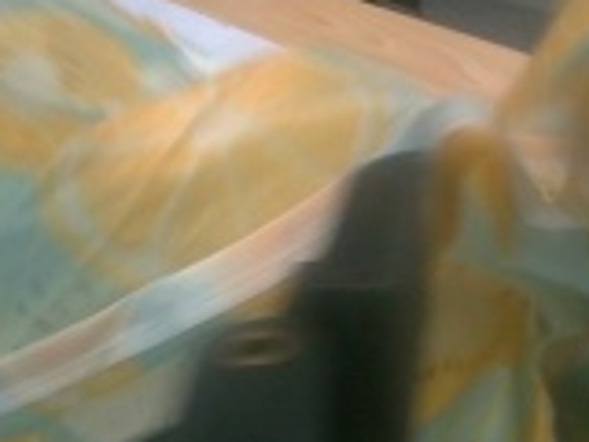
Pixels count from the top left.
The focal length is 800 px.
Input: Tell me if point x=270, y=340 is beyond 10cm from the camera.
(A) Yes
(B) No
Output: (B) No
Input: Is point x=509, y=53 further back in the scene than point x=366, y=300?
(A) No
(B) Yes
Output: (B) Yes
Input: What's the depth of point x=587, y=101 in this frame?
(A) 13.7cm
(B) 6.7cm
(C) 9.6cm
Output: (C) 9.6cm
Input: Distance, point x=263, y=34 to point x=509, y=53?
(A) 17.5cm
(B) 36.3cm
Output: (A) 17.5cm
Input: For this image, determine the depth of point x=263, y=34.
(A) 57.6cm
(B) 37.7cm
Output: (A) 57.6cm
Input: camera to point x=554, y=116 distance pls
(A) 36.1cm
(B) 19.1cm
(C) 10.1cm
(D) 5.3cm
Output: (C) 10.1cm
